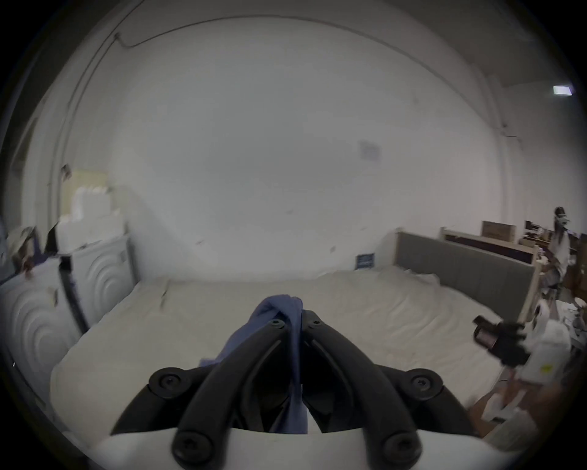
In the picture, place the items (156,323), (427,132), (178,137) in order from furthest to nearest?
(427,132), (178,137), (156,323)

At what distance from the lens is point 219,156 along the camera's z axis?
1.075 m

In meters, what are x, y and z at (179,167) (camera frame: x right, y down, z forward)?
(-0.832, -0.494, 1.029)

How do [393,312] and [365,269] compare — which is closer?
[393,312]

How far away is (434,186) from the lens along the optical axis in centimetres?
142.0

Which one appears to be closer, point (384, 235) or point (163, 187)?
point (163, 187)

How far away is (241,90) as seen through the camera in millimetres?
1008

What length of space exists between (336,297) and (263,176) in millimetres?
910

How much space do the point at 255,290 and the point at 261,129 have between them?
1.099 meters

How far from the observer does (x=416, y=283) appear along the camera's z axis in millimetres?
960

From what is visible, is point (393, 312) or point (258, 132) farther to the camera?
point (258, 132)

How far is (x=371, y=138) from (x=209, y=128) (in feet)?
4.247

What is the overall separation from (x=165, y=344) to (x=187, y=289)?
52.9 centimetres

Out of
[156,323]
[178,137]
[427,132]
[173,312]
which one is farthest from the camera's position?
[427,132]

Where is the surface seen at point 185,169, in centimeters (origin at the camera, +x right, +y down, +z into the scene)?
(-78.3, -47.8, 104.0)

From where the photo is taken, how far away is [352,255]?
135.3cm

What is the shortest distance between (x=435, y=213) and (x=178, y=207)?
239.5 centimetres

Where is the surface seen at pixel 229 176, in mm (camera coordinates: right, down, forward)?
(-448, -411, 1109)

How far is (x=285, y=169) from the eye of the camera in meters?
1.169

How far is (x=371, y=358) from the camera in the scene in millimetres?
471

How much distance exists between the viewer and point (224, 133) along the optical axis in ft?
3.456

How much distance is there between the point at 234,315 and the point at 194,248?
652 millimetres

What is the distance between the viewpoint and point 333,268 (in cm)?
133.7
